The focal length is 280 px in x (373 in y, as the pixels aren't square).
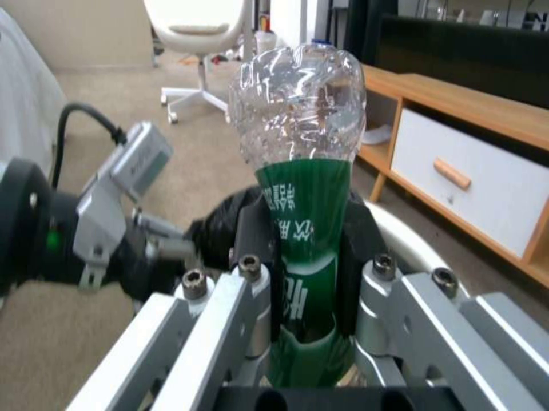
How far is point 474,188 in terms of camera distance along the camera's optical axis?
0.808 metres

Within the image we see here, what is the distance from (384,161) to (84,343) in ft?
3.532

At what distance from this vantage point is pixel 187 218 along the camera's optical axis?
1.059m

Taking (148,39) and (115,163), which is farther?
(148,39)

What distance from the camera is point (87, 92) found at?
7.245 ft

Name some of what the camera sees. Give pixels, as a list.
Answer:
- green-labelled bottle (303, 229)

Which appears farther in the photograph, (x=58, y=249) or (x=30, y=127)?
(x=30, y=127)

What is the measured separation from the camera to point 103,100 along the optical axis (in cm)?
208.7

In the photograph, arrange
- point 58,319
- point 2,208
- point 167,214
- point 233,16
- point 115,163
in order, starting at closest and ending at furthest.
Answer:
1. point 2,208
2. point 115,163
3. point 58,319
4. point 167,214
5. point 233,16

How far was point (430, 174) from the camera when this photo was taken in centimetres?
93.0

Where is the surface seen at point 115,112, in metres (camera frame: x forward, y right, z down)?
(1.888, -1.095, -0.492)

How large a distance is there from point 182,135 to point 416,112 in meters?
1.260

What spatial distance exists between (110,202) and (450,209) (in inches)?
37.51

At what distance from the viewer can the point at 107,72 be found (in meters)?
2.752

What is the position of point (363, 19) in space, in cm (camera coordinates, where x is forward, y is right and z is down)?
(182.5, 58.5, -94.0)

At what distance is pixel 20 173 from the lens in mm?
178

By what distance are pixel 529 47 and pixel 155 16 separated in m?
1.754

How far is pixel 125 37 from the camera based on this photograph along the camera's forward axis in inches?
114.02
